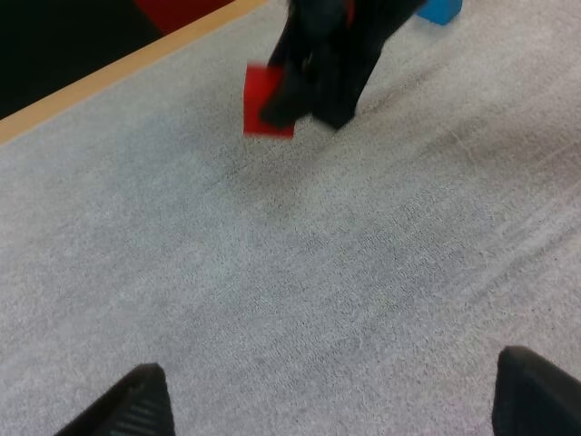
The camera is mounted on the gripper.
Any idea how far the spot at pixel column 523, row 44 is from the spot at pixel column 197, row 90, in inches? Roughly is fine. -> 14
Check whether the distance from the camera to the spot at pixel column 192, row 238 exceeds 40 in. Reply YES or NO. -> NO.
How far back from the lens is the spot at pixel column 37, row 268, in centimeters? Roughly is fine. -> 48
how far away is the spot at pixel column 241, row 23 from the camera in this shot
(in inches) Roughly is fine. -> 26
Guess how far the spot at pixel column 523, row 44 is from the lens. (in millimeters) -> 608
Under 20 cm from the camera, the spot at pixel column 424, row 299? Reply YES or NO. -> NO.
